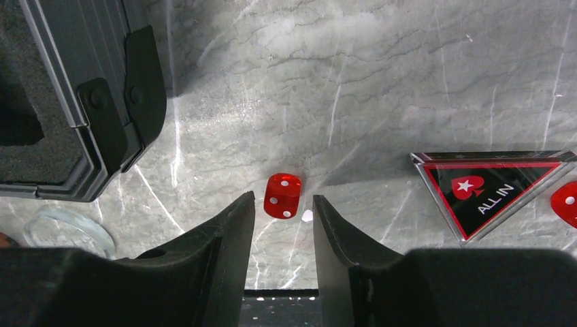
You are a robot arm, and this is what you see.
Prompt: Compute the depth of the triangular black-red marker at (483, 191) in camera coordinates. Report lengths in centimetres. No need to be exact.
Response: ~14 centimetres.

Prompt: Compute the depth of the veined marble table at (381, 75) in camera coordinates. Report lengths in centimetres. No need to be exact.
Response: ~12 centimetres.

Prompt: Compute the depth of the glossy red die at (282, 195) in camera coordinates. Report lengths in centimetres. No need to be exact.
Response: ~15 centimetres.

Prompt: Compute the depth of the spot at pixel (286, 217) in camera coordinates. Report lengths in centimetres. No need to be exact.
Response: ~15 centimetres.

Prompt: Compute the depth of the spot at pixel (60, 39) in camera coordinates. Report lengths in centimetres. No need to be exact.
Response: ~7 centimetres.

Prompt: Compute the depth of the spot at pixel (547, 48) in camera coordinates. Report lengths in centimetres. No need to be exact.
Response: ~11 centimetres.

